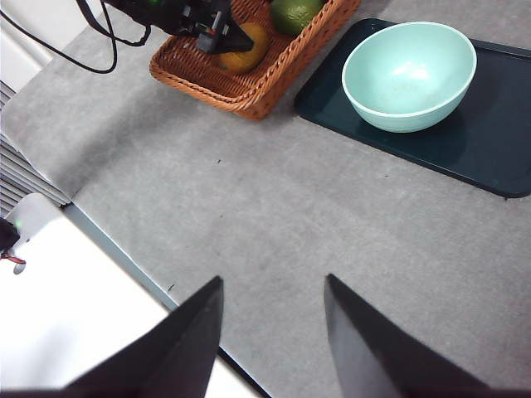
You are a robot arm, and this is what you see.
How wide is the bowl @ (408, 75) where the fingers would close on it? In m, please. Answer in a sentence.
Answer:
The real width of the bowl @ (408, 75) is roughly 0.118 meters.
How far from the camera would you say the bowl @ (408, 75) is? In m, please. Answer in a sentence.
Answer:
Looking through the camera, the bowl @ (408, 75) is about 0.408 meters away.
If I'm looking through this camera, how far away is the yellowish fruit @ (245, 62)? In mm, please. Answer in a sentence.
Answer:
From where the picture was taken, the yellowish fruit @ (245, 62) is about 467 millimeters away.
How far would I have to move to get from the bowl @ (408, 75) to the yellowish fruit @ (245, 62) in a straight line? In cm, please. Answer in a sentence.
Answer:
A string stretched from the bowl @ (408, 75) to the yellowish fruit @ (245, 62) would measure 19.4 centimeters.
